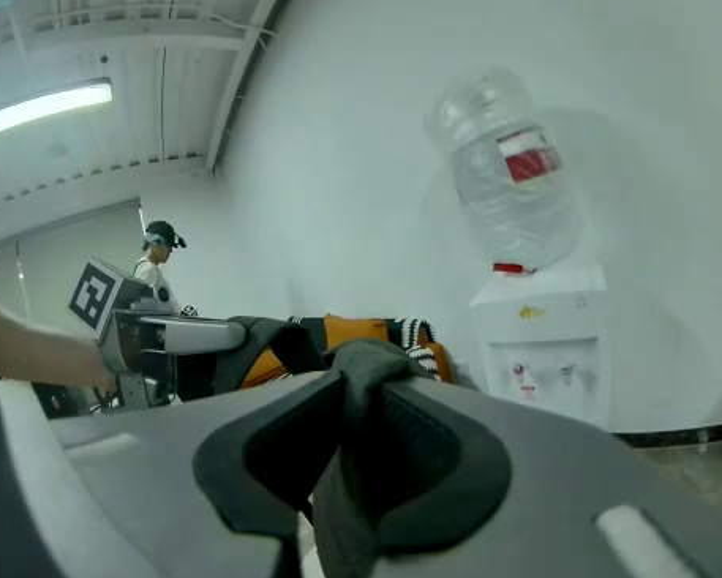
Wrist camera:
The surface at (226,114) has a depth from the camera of 1.68m.
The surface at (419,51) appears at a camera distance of 0.59m.
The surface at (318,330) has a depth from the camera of 1.77m.
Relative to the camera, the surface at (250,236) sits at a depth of 2.36m.
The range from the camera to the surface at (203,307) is 2.52m.
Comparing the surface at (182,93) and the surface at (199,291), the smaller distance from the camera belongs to the surface at (182,93).
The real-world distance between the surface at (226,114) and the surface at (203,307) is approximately 2.12m.
